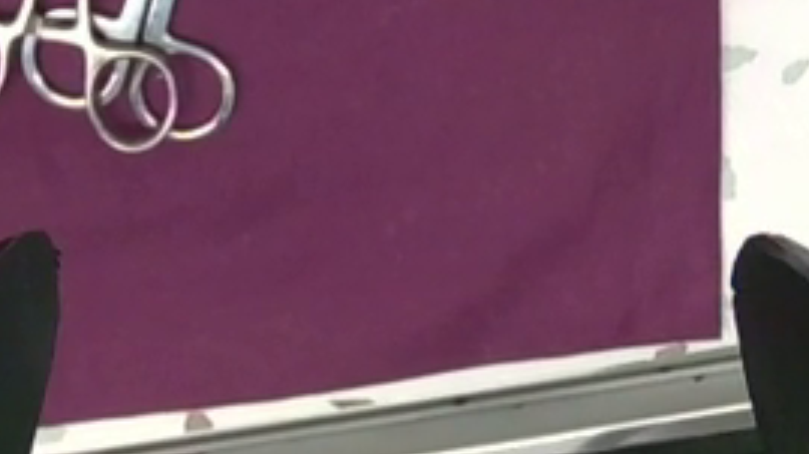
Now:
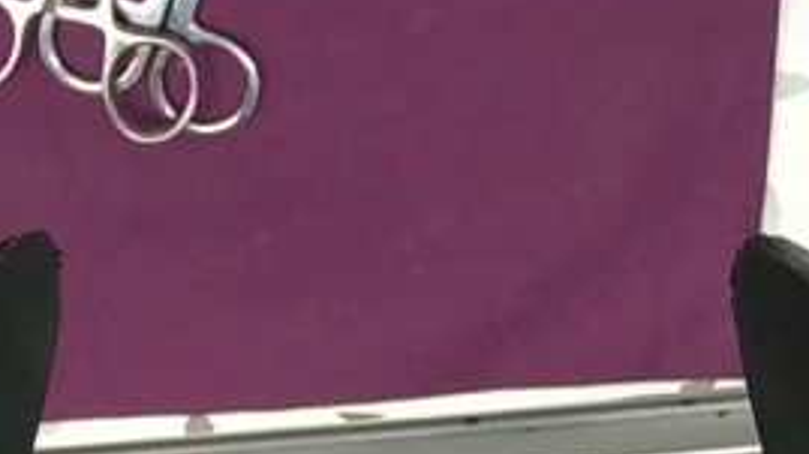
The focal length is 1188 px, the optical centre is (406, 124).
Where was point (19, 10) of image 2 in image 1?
[2, 34]
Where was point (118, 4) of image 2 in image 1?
[95, 22]
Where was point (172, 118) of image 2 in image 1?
[154, 127]
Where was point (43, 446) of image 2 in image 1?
[49, 452]
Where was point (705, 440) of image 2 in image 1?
[684, 404]
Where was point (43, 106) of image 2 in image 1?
[30, 125]
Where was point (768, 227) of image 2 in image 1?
[725, 193]
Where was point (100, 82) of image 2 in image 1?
[84, 97]
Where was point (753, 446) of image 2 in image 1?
[729, 405]
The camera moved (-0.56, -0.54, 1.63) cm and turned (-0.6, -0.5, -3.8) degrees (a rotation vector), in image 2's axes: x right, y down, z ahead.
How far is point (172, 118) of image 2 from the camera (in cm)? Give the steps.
In image 1: (154, 127)
Lens distortion: small
Without the rotation = (154, 127) rotated by (0.6, 0.5, 3.8) degrees = (166, 98)
Parallax in y = 98 - 118 = -20 px
Pixels from centre = 98 - 124 = -26 px
Depth = (focal length * move down - pixels from centre * move ahead) / parallax = (1188 * (-0.54) - (-26) * 1.63) / (-20) = (-641.52 - (-42.38)) / (-20) = -599.14 / (-20) = 30.0 cm
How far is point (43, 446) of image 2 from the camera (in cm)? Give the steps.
In image 1: (49, 452)
Lens distortion: small
Without the rotation = (49, 452) rotated by (0.6, 0.5, 3.8) degrees = (41, 414)
Parallax in y = 414 - 446 = -32 px
Pixels from centre = 414 - 124 = 290 px
Depth = (focal length * move down - pixels from centre * move ahead) / parallax = (1188 * (-0.54) - 290 * 1.63) / (-32) = (-641.52 - 472.7) / (-32) = -1114.22 / (-32) = 34.8 cm
